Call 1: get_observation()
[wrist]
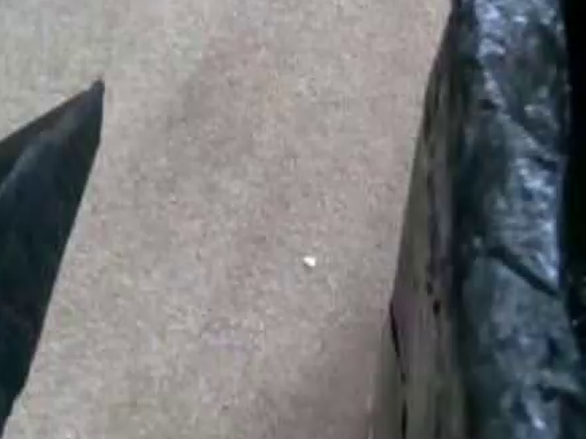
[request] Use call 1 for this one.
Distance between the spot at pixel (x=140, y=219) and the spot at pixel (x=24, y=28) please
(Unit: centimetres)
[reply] 11.8 cm
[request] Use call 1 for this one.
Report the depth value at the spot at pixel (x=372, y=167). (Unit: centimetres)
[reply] 37.7 cm
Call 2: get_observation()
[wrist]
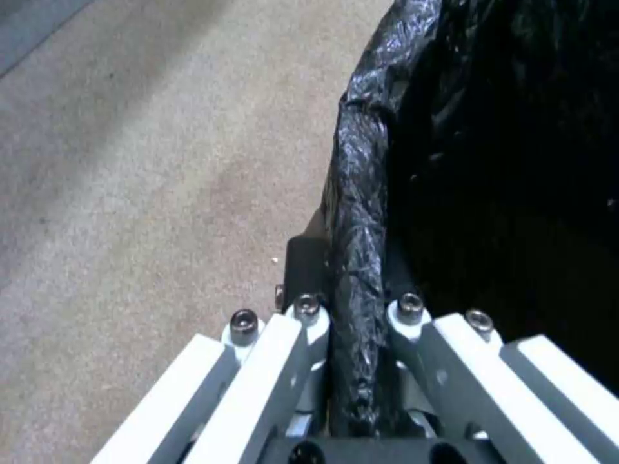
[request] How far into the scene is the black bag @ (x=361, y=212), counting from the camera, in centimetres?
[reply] 10.6 cm
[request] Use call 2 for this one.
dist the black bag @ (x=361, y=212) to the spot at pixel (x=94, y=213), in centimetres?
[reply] 35.2 cm
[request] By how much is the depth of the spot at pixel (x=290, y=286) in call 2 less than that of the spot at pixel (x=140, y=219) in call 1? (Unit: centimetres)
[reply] 25.9 cm
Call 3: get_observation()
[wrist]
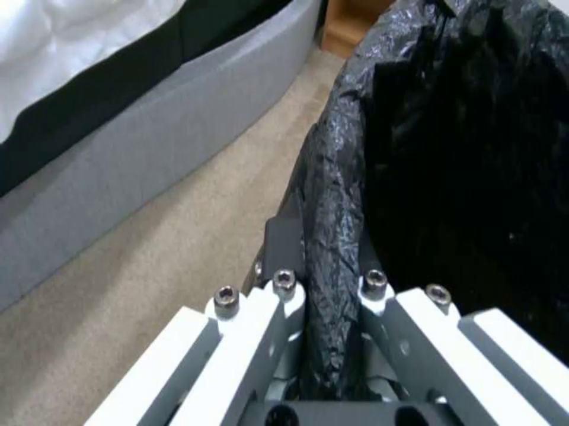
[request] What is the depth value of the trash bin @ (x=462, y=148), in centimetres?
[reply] 19.1 cm
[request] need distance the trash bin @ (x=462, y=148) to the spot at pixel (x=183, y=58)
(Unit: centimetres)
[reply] 53.4 cm
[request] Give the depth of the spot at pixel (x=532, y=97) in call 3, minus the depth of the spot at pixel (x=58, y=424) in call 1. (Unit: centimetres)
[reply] -17.9 cm
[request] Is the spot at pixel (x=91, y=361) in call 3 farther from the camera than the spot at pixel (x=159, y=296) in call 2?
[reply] Yes
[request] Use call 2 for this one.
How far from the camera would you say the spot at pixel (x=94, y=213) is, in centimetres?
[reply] 34.6 cm
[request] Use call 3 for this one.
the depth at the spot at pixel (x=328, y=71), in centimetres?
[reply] 104.5 cm
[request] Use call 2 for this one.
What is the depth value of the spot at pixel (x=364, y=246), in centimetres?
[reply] 10.2 cm
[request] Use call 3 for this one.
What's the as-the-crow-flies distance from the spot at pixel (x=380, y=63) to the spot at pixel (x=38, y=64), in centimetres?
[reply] 35.9 cm
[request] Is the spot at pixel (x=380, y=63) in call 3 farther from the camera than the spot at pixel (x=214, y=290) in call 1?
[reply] No
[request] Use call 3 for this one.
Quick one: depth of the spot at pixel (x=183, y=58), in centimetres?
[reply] 57.1 cm
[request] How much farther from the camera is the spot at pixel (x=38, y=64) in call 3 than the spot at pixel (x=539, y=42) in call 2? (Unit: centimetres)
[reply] 14.5 cm
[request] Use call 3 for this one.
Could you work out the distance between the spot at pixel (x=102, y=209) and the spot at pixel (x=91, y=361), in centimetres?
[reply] 20.0 cm
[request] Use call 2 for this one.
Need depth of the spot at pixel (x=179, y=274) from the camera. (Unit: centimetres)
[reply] 34.2 cm
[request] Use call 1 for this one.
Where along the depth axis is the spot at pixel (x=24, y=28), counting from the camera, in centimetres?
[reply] 38.6 cm
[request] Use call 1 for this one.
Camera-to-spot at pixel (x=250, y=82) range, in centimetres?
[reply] 38.4 cm
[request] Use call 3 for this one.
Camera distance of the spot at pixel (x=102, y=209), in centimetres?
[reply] 53.0 cm
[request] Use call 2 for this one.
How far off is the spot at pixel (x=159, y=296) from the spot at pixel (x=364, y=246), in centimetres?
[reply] 29.5 cm
